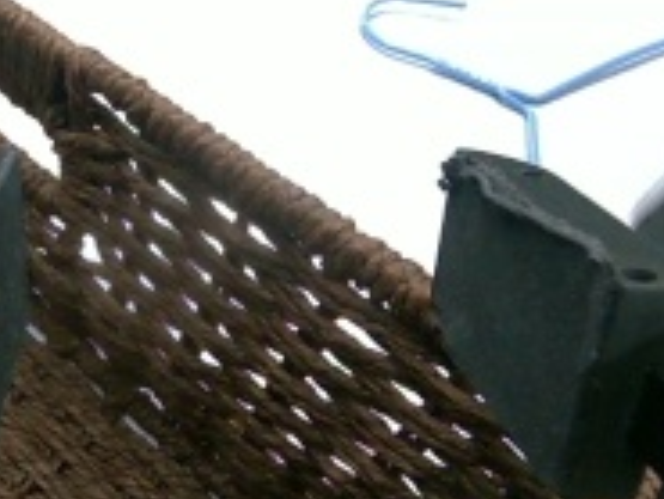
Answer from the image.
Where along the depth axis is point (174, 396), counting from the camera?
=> I'd say 0.218 m.
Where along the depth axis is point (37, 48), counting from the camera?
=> I'd say 0.185 m.
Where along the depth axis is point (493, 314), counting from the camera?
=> I'd say 0.106 m.
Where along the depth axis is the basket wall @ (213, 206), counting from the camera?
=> I'd say 0.175 m.
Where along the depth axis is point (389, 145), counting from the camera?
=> I'd say 0.364 m.
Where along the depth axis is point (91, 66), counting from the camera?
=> I'd say 0.179 m.
